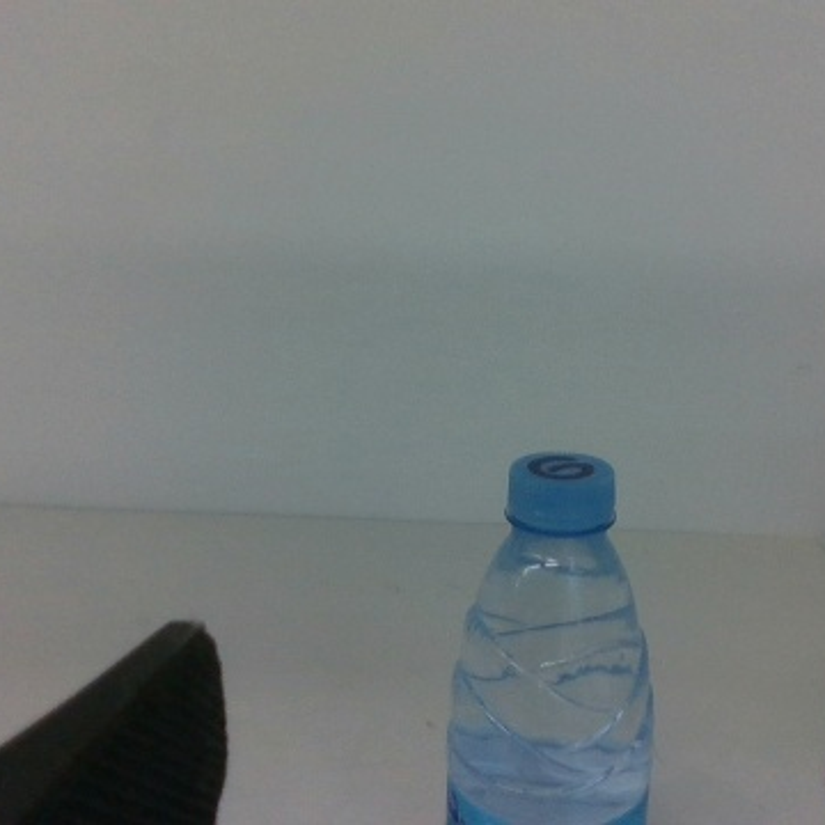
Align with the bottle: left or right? right
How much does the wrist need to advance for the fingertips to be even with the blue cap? roughly 17.3 cm
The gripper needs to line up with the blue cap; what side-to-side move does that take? right 1.7 cm
